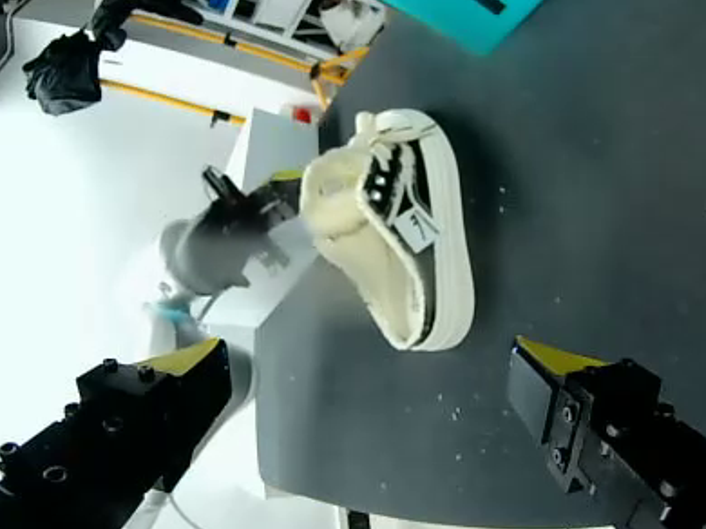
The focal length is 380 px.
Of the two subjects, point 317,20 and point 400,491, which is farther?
point 317,20

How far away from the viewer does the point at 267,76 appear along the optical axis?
6.971ft

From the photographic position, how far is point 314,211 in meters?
0.320

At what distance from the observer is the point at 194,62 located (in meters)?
1.938

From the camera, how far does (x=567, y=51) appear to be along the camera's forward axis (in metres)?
0.237

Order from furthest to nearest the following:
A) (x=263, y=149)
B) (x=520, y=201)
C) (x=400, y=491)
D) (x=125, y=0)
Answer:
(x=125, y=0), (x=263, y=149), (x=400, y=491), (x=520, y=201)

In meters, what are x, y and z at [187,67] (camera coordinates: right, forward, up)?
(-1.027, 1.938, 1.151)

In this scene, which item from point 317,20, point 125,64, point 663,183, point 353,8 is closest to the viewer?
point 663,183

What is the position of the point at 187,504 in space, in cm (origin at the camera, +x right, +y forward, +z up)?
(-69.3, 127.3, -103.4)

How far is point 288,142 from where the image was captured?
2.201 ft

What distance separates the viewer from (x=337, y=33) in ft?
7.338

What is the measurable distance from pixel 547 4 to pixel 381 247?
0.274 meters

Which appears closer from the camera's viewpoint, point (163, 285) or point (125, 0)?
point (163, 285)

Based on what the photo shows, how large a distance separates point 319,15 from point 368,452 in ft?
8.698

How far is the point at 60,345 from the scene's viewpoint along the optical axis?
4.263 feet

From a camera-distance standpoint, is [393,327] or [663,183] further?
[393,327]

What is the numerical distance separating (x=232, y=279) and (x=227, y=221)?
60 mm

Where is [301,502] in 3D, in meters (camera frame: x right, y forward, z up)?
(-0.244, 1.513, -1.109)

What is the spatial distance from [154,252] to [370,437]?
0.330 m

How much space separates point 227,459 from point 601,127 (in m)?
1.690

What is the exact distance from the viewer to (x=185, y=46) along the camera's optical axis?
185.8cm

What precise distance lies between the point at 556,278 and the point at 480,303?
0.075 m

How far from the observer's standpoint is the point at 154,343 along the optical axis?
16.08 inches
